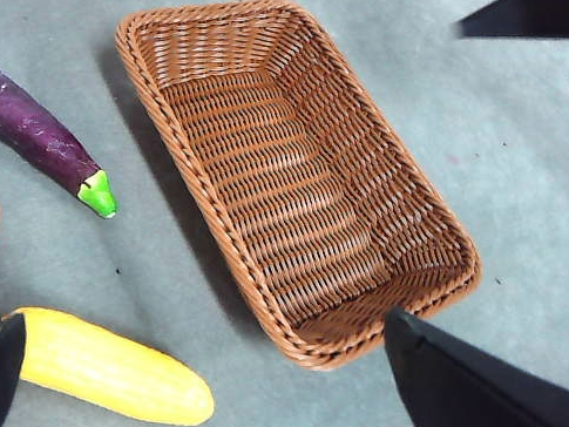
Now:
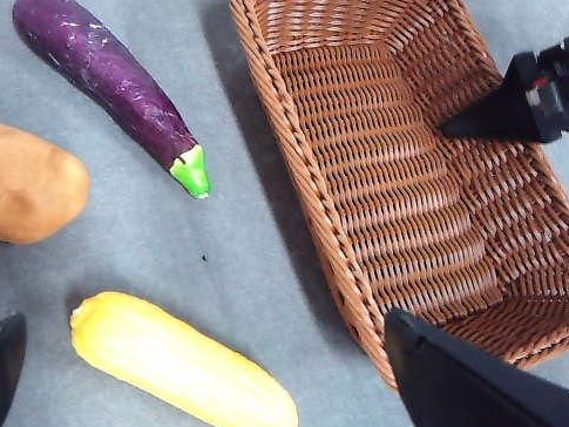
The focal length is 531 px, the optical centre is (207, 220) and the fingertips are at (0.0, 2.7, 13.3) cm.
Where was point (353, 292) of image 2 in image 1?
[247, 280]
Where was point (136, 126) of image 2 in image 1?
[41, 158]
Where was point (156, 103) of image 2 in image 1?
[57, 137]
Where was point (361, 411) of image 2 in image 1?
[275, 390]
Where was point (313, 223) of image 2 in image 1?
[208, 225]
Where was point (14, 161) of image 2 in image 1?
out of view
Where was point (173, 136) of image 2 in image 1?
[76, 164]
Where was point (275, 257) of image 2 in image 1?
[184, 263]
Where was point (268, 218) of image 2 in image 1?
[174, 230]
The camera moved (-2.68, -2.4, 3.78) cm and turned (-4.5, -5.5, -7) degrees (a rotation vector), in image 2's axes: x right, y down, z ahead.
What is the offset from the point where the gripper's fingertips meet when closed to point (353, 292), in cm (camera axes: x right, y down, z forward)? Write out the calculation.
Same point in image 1: (247, 280)
Lens distortion: small
Without the rotation = (247, 280) rotated by (4.5, 5.5, 7) degrees = (293, 246)
Disparity in x = 293 - 353 = -60 px
Pixels from centre = 293 - 207 = 86 px
Depth = (focal length * move right - pixels from centre * move ahead) / disparity = (531 * (-2.68) - 86 * 3.78) / (-60) = (-1423.08 - 325.08) / (-60) = -1748.16 / (-60) = 29.1 cm
Right of the camera = (x - centre x) * depth / focal length = (353 - 207) * 29.1 / 531 = 8.0 cm
Down from the camera = (y - centre y) * depth / focal length = (292 - 220) * 29.1 / 531 = 3.9 cm
Offset = (right, down, depth) - fingertips = (8.0, 3.9, 29.1) - (0.0, 2.7, 13.3) = (8.0, 1.2, 15.8) cm
Between the fingers? no
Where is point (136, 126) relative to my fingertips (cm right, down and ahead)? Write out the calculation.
Same point in image 1: (41, 158)
Lens distortion: small
Without the rotation = (41, 158) rotated by (4.5, 5.5, 7) degrees = (105, 101)
Disparity in x = 105 - 136 = -31 px
Pixels from centre = 105 - 207 = -102 px
Depth = (focal length * move right - pixels from centre * move ahead) / disparity = (531 * (-2.68) - (-102) * 3.78) / (-31) = (-1423.08 - (-385.56)) / (-31) = -1037.52 / (-31) = 33.5 cm
Right of the camera = (x - centre x) * depth / focal length = (136 - 207) * 33.5 / 531 = -4.5 cm
Down from the camera = (y - centre y) * depth / focal length = (126 - 220) * 33.5 / 531 = -5.9 cm
Offset = (right, down, depth) - fingertips = (-4.5, -5.9, 33.5) - (0.0, 2.7, 13.3) = (-4.5, -8.6, 20.2) cm
Between the fingers? no
